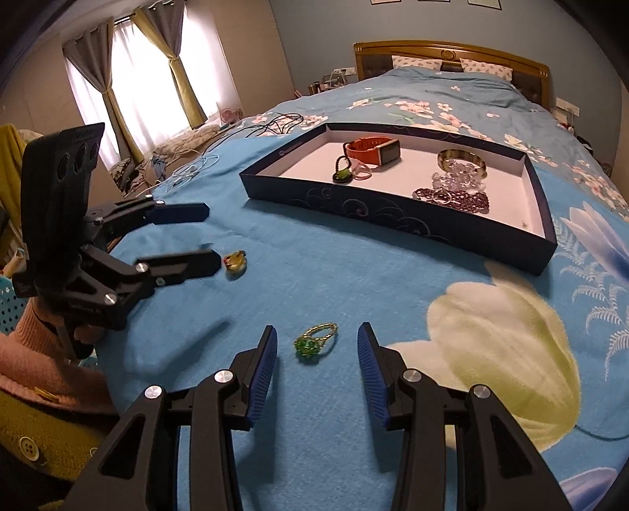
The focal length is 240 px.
Q1. I'm checking: the blue blanket @ 354,283 further than 100 mm from the camera? (Y/N)
A1. Y

Q2. Give the 3D distance separating the point at 173,153 and the point at 425,274. Measure in millimetres. Number only.
A2. 2298

Q3. Quick one: depth of the point at 316,455? Measure in millimetres. Number only.
A3. 91

Q4. Let me know how far beyond the point at 213,327 the point at 388,135 sits along the viewing direction. Measure in millimetres. Number only.
A4. 135

Q5. Which has the larger depth value, the point at 173,153 or the point at 240,302?
A5. point at 173,153

Q6. What distance separates the point at 352,263 from the camera? Measure in millimetres. Number only.
A6. 166

